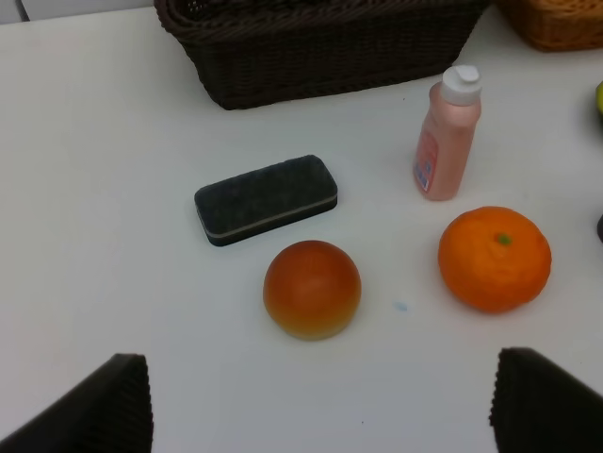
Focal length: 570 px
### hmm, the orange... left of my hand or right?
1. left
2. right
2

### Verify: TCP axis passes within 0.04 meters of the fruit.
1. No
2. Yes
1

### Please report the distance between the lens and the orange.
1. 0.65 meters
2. 0.35 meters
2

### How far forward along the approach axis does the fruit sit relative to the gripper's fingertips?
1. 0.35 meters
2. 0.20 meters
3. 0.11 meters
2

